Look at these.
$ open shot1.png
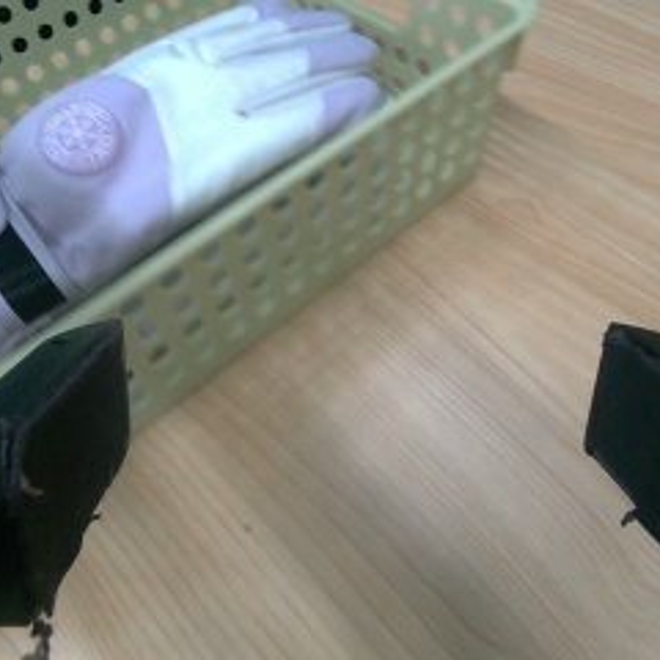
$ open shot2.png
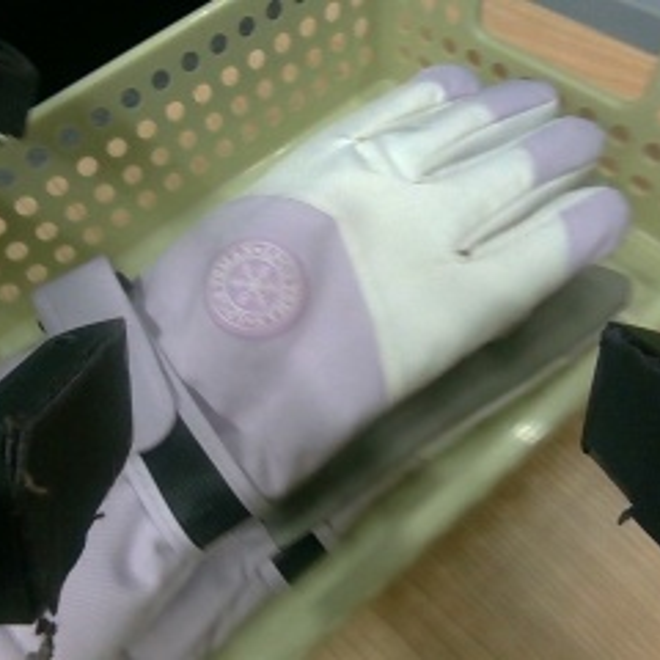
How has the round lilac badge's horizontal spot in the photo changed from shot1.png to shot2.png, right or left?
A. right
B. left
A.
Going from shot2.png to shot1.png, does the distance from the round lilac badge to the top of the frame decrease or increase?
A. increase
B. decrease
B.
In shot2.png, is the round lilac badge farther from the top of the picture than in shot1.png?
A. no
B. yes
B.
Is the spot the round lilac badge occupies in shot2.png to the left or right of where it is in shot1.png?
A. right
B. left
A.
